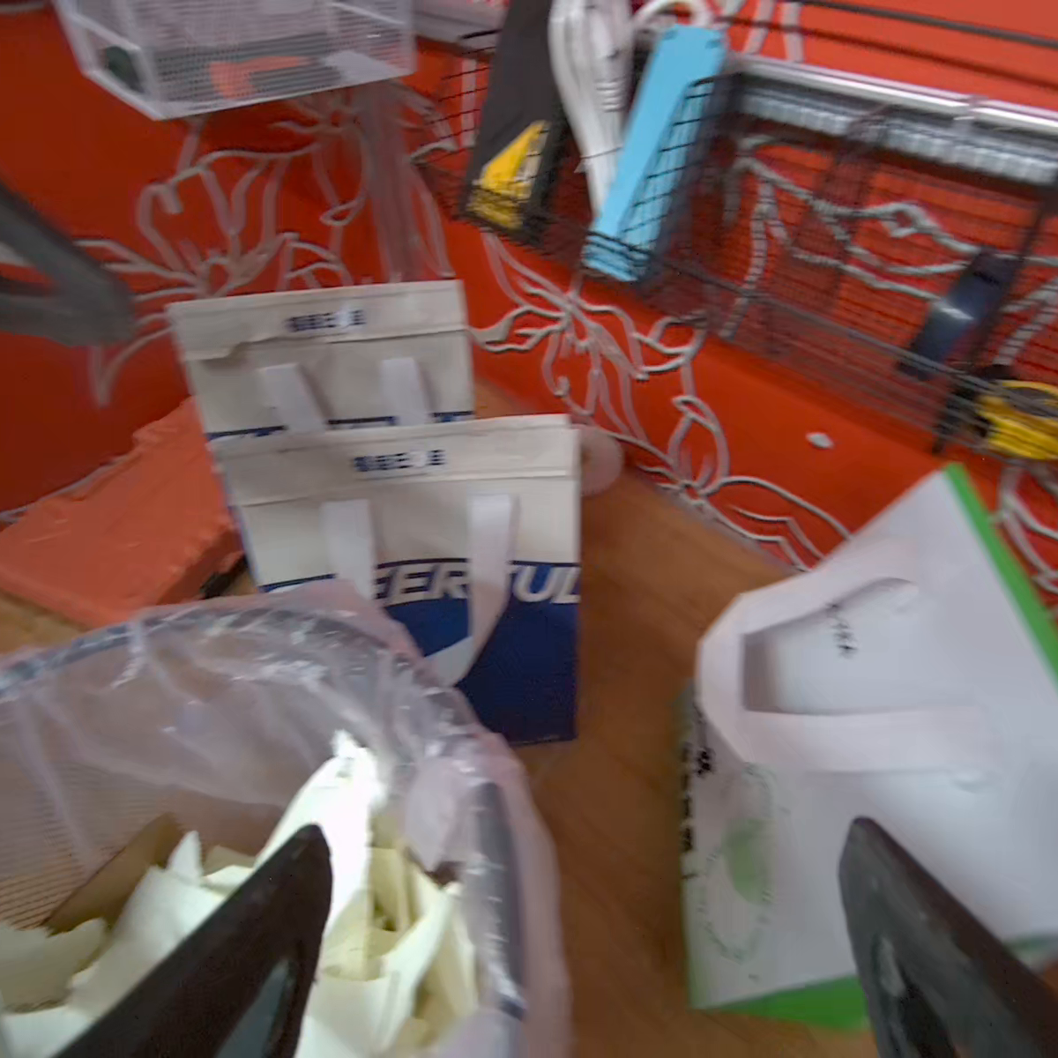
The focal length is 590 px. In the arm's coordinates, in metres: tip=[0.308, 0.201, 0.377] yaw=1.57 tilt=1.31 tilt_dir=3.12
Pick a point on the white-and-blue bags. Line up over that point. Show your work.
White-and-blue bags: at (420, 549)
Going straight down, the gripper lands at: (567, 1016)
Offset right in the picture: about -0.098 m
Offset up in the picture: about 0.226 m
Picture right, in the arm's axes = (cos(yaw), sin(yaw)) = (cos(1.57), sin(1.57)) = (0.001, 1.000)
Picture up, in the arm's axes = (-sin(yaw), cos(yaw)) = (-1.000, 0.001)
Move = offset right * picture right + offset up * picture up = -0.098 * (0.001, 1.000) + 0.226 * (-1.000, 0.001) = (-0.226, -0.098) m
Goal = tip + move = (0.308, 0.201) + (-0.226, -0.098) = (0.082, 0.103) m
Length of the move = sqrt((-0.226)^2 + (-0.098)^2) = 0.246 m
Lined up before moving (within 0.02 m)? 0.246 >= 0.02, so no
